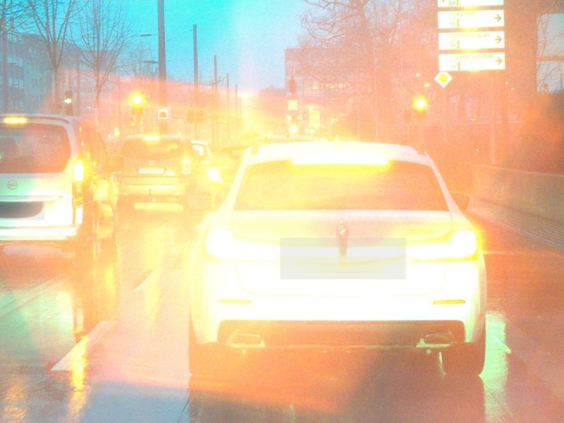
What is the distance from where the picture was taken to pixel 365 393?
10.0 metres

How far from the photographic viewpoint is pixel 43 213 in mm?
20379

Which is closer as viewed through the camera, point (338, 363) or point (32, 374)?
point (338, 363)

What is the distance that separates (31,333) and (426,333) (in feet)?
36.2

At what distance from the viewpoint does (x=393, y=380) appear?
32.8 feet

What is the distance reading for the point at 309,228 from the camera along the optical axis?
10.0 m

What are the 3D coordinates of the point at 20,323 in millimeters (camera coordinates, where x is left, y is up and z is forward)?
(3010, -1272, 20330)

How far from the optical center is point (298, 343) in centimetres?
1006

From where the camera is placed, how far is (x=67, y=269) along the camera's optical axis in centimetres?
2040

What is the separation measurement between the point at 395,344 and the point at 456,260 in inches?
23.3

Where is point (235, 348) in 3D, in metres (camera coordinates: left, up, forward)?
(0.26, -0.77, 10.06)

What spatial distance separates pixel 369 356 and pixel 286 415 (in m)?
0.58

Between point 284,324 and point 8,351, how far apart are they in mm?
10831

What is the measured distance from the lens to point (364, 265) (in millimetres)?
10011

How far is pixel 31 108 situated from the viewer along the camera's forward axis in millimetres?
20286

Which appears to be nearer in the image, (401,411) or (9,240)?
(401,411)

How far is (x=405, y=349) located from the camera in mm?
9967

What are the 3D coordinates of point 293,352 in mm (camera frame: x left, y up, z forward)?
(-63, -795, 10014)

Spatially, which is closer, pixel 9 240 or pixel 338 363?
pixel 338 363

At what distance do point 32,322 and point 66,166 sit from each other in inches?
72.3

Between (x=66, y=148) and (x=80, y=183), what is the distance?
0.44 meters
